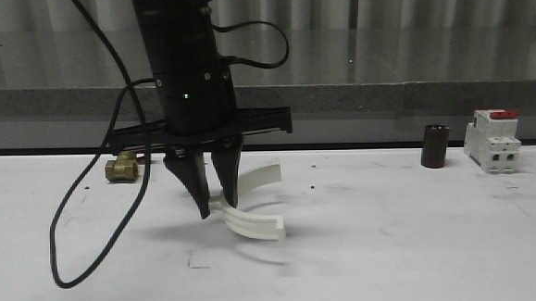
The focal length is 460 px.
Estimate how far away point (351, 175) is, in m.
0.58
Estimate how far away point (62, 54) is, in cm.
124.8
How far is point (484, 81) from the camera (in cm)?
62.4
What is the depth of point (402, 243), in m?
0.43
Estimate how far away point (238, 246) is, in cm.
43.2
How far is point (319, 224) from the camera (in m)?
0.47
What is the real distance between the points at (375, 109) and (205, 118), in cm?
31.7
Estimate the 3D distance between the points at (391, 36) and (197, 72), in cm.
104.1
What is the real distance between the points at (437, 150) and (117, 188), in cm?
40.1
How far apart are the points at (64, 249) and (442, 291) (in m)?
0.34
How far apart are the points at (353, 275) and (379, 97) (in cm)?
31.1
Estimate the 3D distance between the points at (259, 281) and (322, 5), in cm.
103.1
